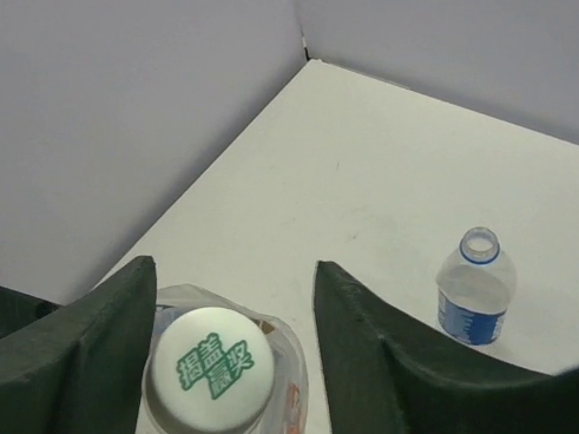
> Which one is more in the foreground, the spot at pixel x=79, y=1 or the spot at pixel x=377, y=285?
spot at pixel x=79, y=1
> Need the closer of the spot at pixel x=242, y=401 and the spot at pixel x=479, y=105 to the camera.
spot at pixel x=242, y=401
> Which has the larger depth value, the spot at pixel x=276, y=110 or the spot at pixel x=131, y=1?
spot at pixel x=276, y=110
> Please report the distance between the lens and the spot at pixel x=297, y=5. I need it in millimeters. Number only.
879
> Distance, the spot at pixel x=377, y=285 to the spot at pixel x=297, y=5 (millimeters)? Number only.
507
